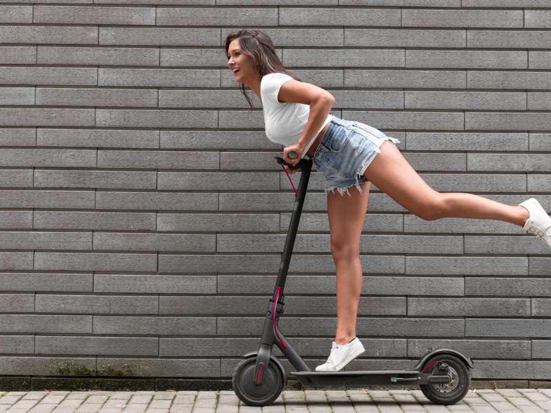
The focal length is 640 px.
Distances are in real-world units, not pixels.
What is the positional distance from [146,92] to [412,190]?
1.89 meters

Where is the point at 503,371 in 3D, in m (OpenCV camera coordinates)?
(1.48, 1.07, 4.17)

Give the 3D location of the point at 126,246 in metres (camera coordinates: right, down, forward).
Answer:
(-0.98, 0.26, 4.20)

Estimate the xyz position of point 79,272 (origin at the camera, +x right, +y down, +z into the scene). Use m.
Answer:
(-1.28, 0.43, 4.20)

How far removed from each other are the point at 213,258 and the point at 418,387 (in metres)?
1.54

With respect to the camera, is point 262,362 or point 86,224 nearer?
point 262,362

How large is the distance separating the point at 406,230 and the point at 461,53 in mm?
1222

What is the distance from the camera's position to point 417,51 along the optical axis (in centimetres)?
423

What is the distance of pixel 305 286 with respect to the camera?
13.8 ft

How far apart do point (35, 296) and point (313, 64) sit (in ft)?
7.76

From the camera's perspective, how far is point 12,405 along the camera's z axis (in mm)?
3711

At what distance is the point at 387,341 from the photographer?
4181 millimetres

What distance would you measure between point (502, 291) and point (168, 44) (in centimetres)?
272

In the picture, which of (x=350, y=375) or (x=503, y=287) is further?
(x=503, y=287)

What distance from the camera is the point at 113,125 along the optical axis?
4.21m

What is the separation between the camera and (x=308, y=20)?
4.22 meters

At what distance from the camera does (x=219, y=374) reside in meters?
4.16

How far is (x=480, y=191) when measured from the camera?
4221 mm

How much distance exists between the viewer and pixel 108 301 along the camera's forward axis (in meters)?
4.19

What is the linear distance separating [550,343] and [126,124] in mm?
3113
